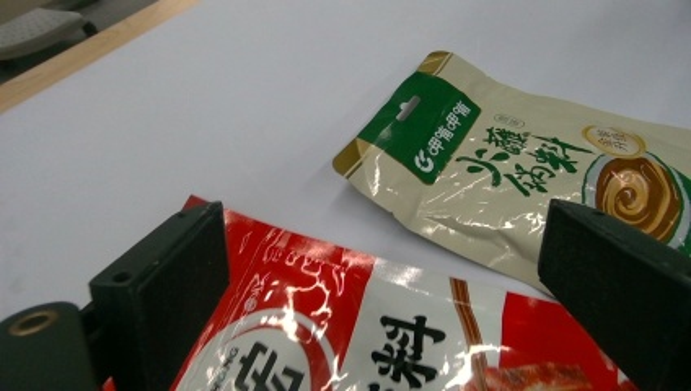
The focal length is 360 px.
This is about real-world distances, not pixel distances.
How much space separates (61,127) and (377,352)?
270mm

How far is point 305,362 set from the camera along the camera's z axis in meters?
0.145

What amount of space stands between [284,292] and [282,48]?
201 mm

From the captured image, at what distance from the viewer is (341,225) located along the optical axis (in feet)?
0.607

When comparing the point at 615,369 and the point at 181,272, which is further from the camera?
the point at 615,369

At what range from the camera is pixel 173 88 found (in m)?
0.265

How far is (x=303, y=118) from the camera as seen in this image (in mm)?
233

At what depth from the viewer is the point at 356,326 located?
0.150m

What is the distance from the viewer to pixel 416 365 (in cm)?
13.5

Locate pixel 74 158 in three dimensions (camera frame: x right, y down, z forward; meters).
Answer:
(-0.182, -0.025, 0.235)

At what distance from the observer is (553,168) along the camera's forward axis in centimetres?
17.7

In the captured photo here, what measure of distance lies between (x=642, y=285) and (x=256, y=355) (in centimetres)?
13.3

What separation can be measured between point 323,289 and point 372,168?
0.210ft

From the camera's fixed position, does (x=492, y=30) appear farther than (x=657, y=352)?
Yes

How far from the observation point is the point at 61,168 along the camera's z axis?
0.231m

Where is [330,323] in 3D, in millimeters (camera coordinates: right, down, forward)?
(-7, 55, 153)

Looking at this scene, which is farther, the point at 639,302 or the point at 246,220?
the point at 246,220

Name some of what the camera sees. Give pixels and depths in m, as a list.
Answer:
- cream pouch [522,163]: 0.183 m
